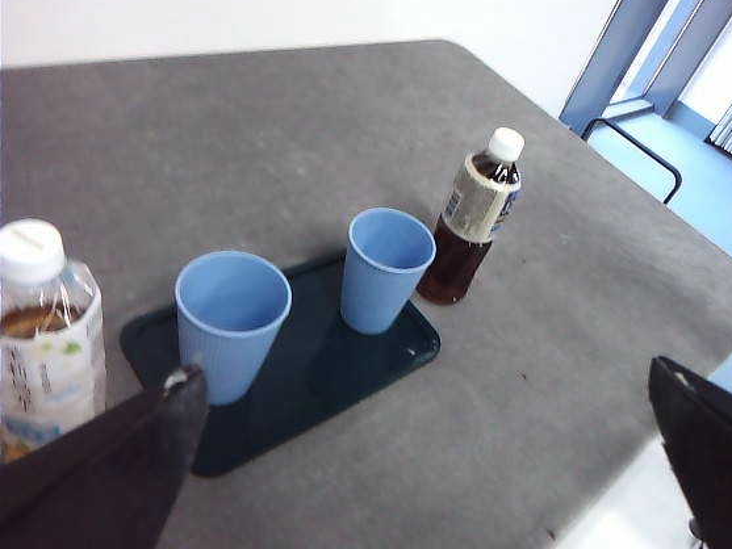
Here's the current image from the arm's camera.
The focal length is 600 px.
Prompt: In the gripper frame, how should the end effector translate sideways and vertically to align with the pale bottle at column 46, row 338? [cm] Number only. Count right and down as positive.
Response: (-20.4, 9.1)

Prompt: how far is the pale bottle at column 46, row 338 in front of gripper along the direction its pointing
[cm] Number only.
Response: 17.2

